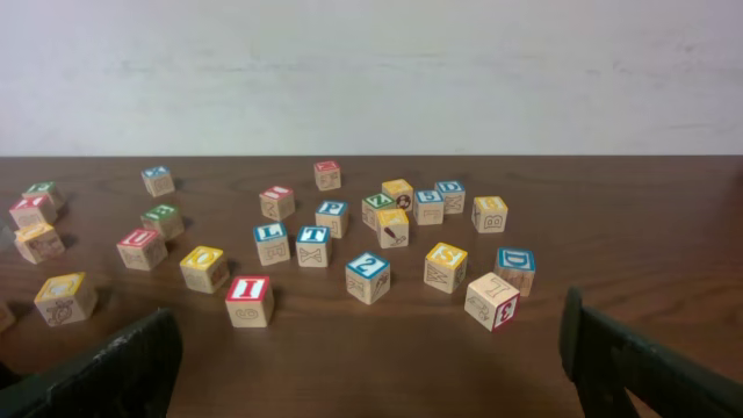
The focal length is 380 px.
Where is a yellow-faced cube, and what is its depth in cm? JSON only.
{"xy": [65, 300], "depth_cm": 31.0}
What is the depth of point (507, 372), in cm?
27.7
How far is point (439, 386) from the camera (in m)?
0.27
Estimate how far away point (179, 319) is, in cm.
32.5
